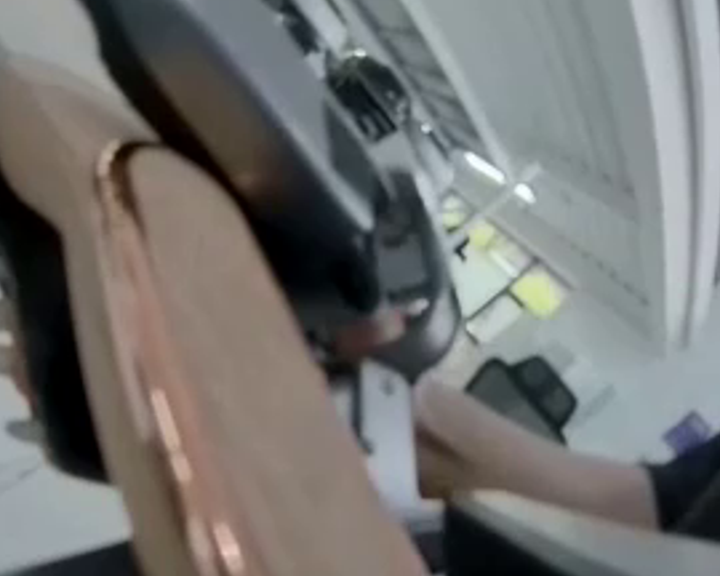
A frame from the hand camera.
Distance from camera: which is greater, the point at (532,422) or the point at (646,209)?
point at (646,209)
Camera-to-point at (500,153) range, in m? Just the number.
1.58
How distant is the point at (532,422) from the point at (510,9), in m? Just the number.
2.56
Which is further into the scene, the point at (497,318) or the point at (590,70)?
point at (497,318)
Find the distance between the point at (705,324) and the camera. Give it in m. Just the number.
3.46
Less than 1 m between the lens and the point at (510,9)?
No.
